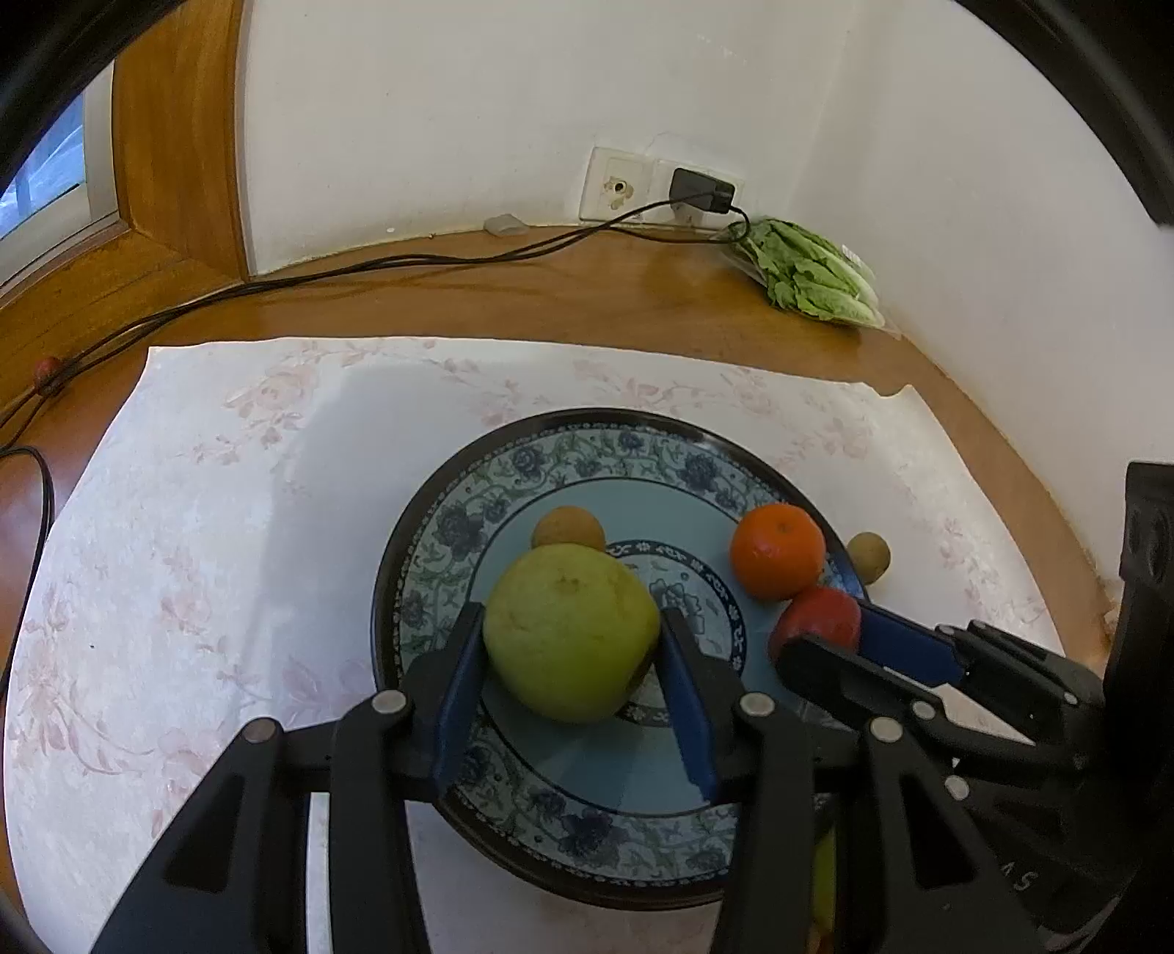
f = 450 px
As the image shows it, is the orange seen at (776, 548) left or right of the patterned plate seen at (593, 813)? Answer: right
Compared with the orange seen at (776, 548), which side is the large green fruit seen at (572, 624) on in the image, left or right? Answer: left
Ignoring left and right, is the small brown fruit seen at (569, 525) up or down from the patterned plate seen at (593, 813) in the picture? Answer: up
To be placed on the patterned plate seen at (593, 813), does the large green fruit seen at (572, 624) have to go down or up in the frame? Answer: down
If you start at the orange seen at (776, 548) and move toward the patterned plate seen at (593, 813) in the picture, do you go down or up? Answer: down
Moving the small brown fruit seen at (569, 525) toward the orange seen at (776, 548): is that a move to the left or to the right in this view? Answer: right
